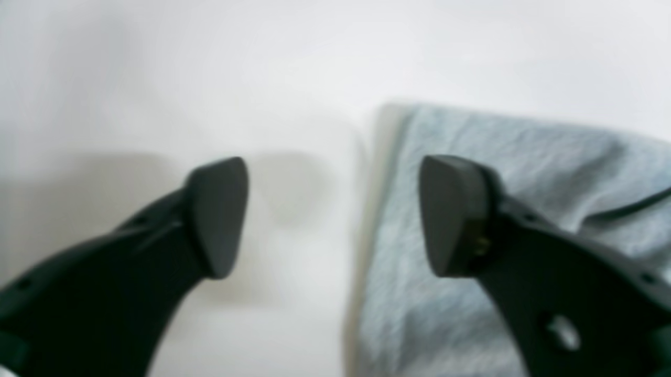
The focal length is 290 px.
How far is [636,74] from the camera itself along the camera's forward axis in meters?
0.148

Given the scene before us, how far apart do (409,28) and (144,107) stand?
0.149 metres

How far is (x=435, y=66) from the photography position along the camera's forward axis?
0.499ft

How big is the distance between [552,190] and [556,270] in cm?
11.8

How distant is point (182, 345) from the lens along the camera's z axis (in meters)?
0.157

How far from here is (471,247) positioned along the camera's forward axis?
75 mm

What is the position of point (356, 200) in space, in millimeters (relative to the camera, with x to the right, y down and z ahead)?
(8, 5, 153)

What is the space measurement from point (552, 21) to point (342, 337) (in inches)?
8.08

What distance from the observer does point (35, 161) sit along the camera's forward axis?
15.5 centimetres

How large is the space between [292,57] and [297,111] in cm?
2.9

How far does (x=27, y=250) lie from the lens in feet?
0.511

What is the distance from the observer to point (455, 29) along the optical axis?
0.499ft

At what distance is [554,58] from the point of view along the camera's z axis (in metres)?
0.151

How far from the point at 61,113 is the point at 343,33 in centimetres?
16.0

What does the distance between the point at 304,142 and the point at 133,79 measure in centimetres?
9.8

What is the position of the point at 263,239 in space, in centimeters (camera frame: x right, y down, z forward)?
(-4.2, 2.6, 15.4)

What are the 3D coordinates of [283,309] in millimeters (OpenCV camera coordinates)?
(-31, 64, 155)

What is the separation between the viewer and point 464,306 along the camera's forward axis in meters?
0.152
